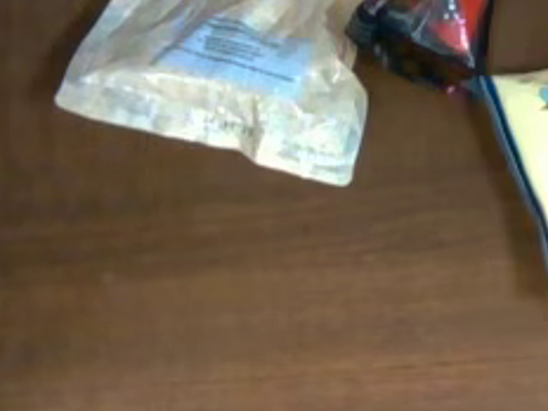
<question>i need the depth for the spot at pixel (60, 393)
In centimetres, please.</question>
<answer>41.4 cm</answer>
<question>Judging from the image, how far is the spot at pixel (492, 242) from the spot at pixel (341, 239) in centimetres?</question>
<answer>8.1 cm</answer>
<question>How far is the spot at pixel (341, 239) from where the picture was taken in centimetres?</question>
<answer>41.2 cm</answer>
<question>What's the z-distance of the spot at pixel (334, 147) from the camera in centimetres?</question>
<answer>41.1 cm</answer>
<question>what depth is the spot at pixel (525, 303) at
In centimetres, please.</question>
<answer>38.9 cm</answer>
